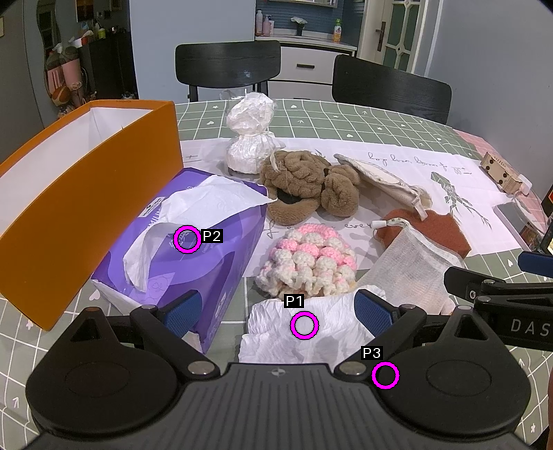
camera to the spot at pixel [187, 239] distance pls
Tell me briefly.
Roughly 17.4 centimeters.
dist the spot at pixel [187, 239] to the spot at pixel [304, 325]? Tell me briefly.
Looks like 10.5 centimeters.
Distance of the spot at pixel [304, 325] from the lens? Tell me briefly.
18.2 centimeters or so.
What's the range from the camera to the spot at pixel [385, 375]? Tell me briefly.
Somewhere near 5.3 centimeters.
